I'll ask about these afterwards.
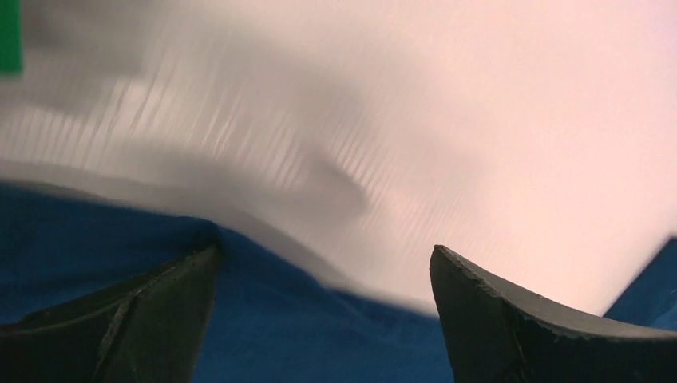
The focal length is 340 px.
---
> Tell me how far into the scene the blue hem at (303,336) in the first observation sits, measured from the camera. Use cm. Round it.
Maybe 19 cm.
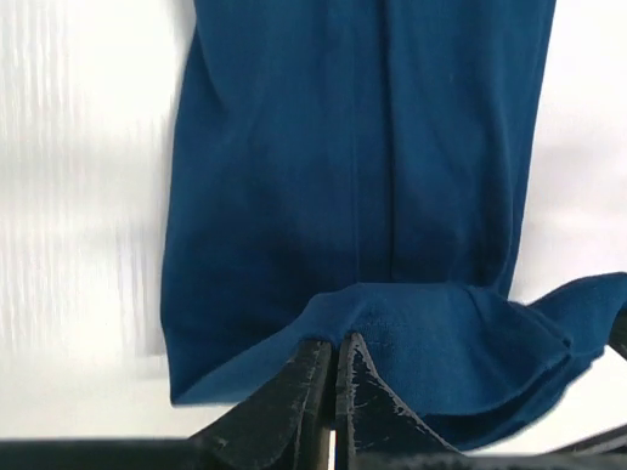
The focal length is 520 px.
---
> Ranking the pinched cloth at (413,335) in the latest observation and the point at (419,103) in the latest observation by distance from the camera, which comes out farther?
That's the point at (419,103) in the latest observation.
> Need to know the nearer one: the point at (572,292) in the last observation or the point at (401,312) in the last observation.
It looks like the point at (401,312) in the last observation is nearer.
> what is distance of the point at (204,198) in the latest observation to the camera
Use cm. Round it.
The point at (204,198) in the latest observation sits about 23 cm away.
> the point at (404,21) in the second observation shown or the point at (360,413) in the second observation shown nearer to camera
Going with the point at (360,413) in the second observation shown.
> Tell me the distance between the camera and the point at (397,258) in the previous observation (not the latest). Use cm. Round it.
19 cm, roughly.
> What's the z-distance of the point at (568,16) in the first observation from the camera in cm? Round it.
I'd estimate 19 cm.
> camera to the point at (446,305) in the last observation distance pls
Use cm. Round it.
The depth is 18 cm.
